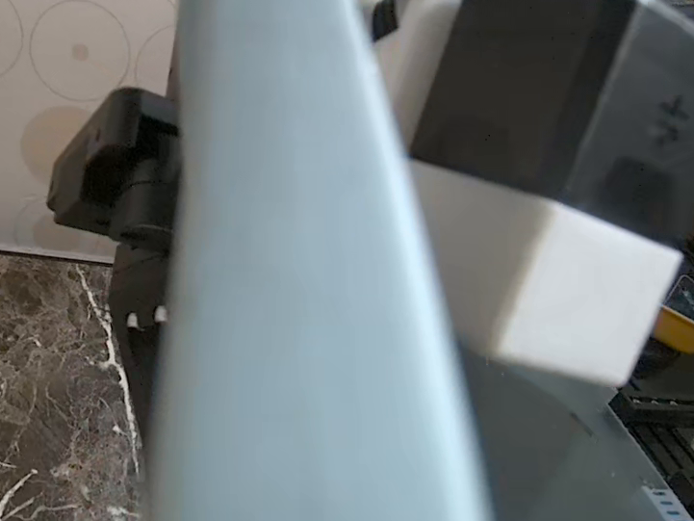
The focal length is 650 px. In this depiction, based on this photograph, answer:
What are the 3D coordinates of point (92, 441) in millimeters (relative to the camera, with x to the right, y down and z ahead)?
(-225, 149, 537)

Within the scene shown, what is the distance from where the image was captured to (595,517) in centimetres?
72.3

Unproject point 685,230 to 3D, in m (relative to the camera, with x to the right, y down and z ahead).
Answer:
(0.044, -0.004, 0.098)

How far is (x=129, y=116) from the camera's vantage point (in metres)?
0.134

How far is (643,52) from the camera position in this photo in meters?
0.086

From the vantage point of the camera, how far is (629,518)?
743mm

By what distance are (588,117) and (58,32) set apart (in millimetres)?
661

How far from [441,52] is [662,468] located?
0.843 metres

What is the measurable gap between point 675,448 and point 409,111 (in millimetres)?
880

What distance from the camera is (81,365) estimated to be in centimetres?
59.4

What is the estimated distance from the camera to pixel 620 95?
0.086 m

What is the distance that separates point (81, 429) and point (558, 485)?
1.629 feet

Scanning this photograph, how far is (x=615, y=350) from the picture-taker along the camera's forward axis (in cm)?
9.8

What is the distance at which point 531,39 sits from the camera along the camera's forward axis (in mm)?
92

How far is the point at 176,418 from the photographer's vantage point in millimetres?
53

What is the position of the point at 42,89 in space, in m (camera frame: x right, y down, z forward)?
(-0.330, -0.174, 0.650)
